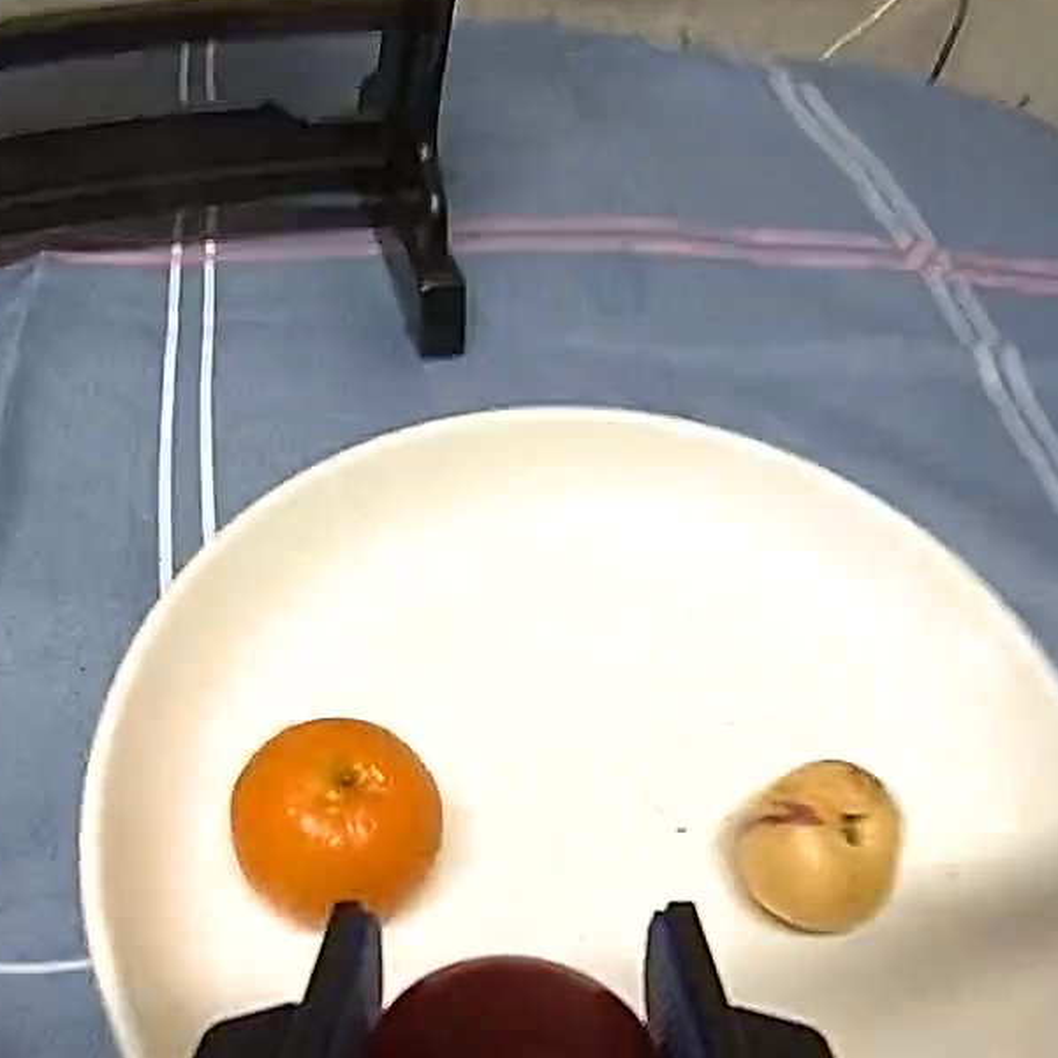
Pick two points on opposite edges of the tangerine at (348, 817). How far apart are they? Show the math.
Actual size ≈ 4.4 cm
Opposite edges: (233, 835), (440, 803)
Apparent size = √((440 - 233)² + (835 - 803)²) = 209 px
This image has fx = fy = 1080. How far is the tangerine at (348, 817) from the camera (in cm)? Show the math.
Distance = focal length · actual size / apparent size = 1080 · 4.4 / 209 = 22.7 cm
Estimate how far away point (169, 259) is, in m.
0.388
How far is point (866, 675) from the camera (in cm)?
29.8
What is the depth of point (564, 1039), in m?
0.105
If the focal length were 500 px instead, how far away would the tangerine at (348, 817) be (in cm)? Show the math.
Distance = focal length · actual size / apparent size = 500 · 4.4 / 209 = 10.5 cm
